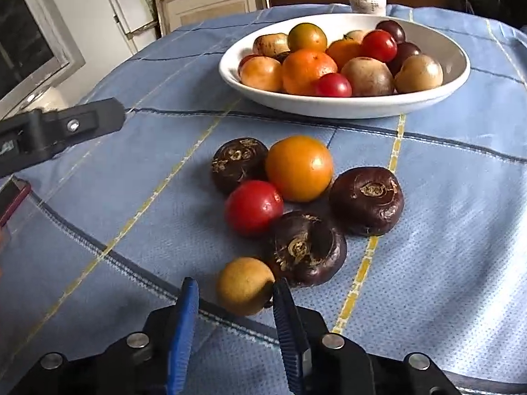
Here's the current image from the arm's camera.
For a person standing opposite the camera and facing it, which side of the red fruit seen at x=256, y=202 is the dark fruit seen at x=366, y=200 on from their point of view, left or right? left
For the quickest grab of the white bowl seen at x=435, y=44, should the gripper parked at the left or right edge of the picture be used? right
